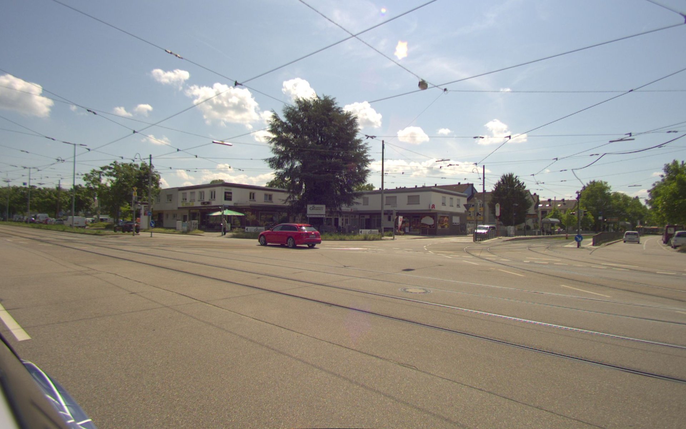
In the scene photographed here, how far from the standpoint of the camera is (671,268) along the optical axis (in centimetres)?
1459

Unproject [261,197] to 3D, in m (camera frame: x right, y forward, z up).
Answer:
(-12.13, 56.97, 2.49)

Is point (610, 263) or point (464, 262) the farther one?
point (610, 263)

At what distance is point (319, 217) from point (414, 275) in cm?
3611

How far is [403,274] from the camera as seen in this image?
11117mm

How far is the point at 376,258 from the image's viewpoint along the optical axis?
51.8ft

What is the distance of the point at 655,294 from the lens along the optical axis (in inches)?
326

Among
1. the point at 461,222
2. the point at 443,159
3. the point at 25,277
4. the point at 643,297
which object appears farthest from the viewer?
the point at 461,222

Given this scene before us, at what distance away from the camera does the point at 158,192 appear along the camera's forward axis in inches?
2380

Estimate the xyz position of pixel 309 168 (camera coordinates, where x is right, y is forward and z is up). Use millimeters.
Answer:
(-3504, 44264, 5411)

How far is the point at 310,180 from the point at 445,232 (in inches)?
982

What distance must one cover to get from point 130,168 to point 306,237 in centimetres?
5498

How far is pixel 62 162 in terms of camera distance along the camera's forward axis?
24565 millimetres

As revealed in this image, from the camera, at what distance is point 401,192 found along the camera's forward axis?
185ft

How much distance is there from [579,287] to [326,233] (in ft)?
44.6

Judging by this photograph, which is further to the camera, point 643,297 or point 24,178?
point 24,178

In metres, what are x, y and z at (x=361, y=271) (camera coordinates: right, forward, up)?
(0.78, 11.54, -1.84)

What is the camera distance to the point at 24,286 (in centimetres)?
801

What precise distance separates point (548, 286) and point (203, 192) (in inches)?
2078

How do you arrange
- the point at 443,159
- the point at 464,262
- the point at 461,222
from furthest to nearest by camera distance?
the point at 461,222 → the point at 443,159 → the point at 464,262

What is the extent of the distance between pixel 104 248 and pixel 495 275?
65.3 feet

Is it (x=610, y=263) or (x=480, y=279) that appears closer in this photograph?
(x=480, y=279)

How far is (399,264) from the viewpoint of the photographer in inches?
537
